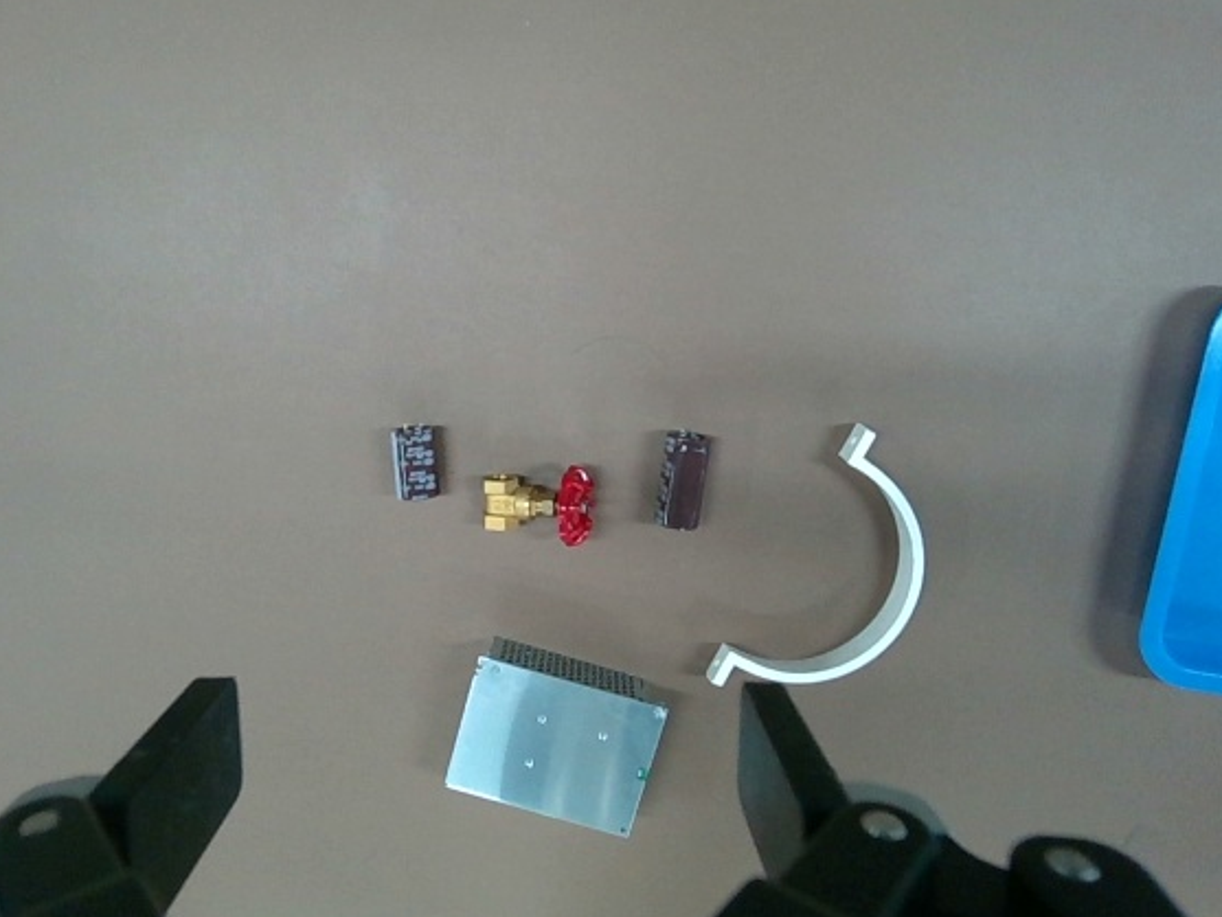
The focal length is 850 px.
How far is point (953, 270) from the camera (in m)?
0.550
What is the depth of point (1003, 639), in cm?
57.8
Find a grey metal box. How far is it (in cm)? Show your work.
Position in the image: (562, 731)
Opposite edges: (465, 710), (651, 762)
Apparent size = sqrt((651 - 465)^2 + (762 - 710)^2) = 193 px
Actual size ≈ 12.8 cm
Depth = focal length * actual size / apparent size = 850 * 12.8 / 193 = 56.4 cm
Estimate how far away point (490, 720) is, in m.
0.564
